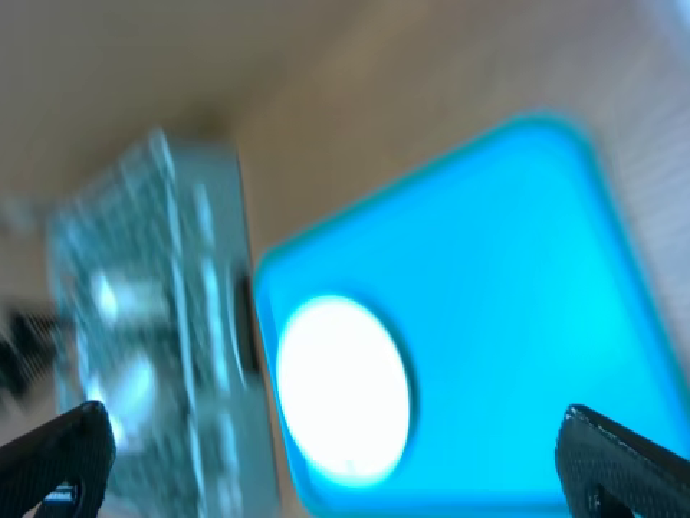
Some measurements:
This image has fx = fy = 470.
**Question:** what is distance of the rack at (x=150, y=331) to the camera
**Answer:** That's 25.1 inches.

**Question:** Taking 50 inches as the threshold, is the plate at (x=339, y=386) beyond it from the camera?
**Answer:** no

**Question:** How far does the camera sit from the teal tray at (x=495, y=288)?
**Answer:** 15.8 inches from the camera.

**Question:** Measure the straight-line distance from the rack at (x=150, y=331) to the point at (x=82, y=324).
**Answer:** It's about 9.0 inches.

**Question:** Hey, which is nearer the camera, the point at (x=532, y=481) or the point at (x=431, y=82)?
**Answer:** The point at (x=532, y=481) is closer.

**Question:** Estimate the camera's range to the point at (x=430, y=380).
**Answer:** 17.4 inches.

